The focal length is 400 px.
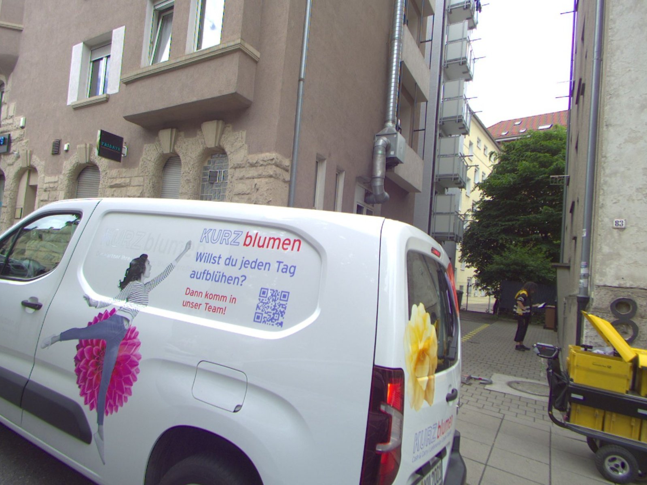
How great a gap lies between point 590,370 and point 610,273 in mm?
1624

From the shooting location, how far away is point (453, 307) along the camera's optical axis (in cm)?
213

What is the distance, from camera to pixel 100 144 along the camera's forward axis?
942 centimetres

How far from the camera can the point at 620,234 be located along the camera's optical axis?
5.01 meters

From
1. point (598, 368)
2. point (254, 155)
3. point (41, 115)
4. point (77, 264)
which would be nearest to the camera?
point (77, 264)

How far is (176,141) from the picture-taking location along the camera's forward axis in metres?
9.09

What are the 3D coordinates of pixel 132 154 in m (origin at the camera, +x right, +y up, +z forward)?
(-4.84, 2.15, 9.88)

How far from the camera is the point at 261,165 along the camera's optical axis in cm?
774

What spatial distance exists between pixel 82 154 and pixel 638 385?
12.4m

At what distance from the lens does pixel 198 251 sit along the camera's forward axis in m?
2.03

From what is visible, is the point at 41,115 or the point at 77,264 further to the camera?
the point at 41,115

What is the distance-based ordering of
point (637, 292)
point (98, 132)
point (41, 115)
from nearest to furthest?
1. point (637, 292)
2. point (98, 132)
3. point (41, 115)

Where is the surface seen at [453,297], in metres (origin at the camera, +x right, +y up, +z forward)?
(0.69, -0.28, 2.17)

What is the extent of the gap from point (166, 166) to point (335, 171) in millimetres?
4129

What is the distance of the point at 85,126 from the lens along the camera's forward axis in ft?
36.1

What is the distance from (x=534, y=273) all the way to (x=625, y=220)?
563 inches

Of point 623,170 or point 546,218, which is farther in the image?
point 546,218

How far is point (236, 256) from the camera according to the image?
182 centimetres

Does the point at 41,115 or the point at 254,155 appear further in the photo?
the point at 41,115

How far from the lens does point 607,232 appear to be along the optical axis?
5.07 meters

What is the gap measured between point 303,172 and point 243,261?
271 inches

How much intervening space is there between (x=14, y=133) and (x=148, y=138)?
7.17 m

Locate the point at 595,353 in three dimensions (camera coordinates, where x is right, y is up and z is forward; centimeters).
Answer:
(281, -111, 429)
